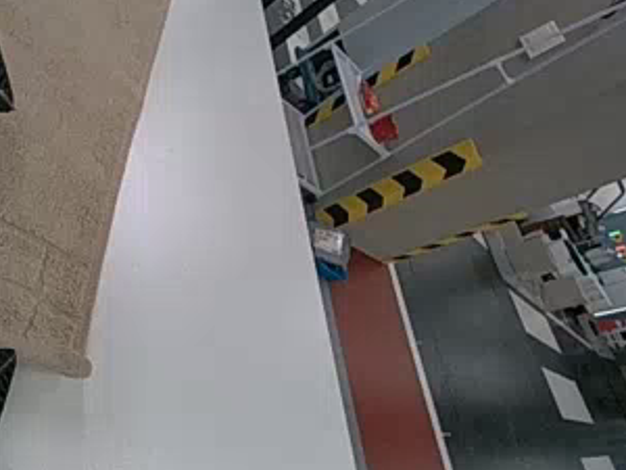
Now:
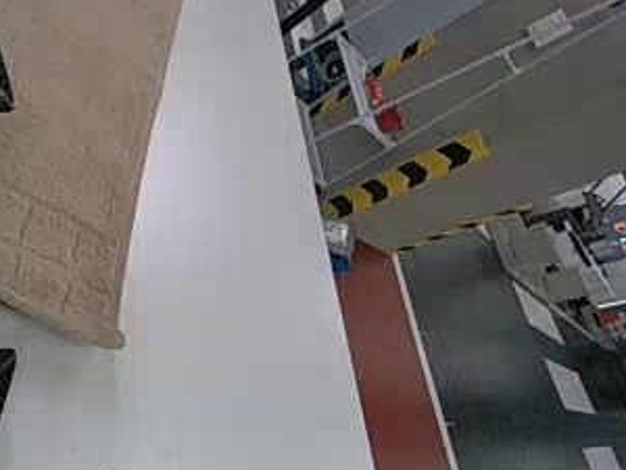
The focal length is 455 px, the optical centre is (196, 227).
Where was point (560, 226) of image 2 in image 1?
[556, 235]
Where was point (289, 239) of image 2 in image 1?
[273, 255]
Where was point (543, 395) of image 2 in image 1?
[541, 404]
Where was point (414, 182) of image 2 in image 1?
[409, 191]
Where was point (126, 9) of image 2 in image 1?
[106, 21]
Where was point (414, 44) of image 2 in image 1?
[408, 54]
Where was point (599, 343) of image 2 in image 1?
[597, 351]
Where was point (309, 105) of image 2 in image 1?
[305, 114]
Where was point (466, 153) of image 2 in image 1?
[460, 162]
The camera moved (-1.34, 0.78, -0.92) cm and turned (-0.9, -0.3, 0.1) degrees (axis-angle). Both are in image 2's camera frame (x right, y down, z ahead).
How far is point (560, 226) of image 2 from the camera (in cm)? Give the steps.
Same point in image 1: (556, 235)
Lens distortion: small
Corrected for the turn = (556, 235) rotated by (0.9, 0.3, -0.1) degrees = (560, 227)
Parallax in y = 227 - 226 = 1 px, too small to triangulate
Depth ≈ 692.4 cm
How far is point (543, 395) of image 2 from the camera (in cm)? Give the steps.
Same point in image 1: (541, 404)
Lens distortion: small
Corrected for the turn = (541, 404) rotated by (0.9, 0.3, -0.1) degrees = (543, 396)
Parallax in y = 396 - 395 = 1 px, too small to triangulate
Depth ≈ 434.2 cm
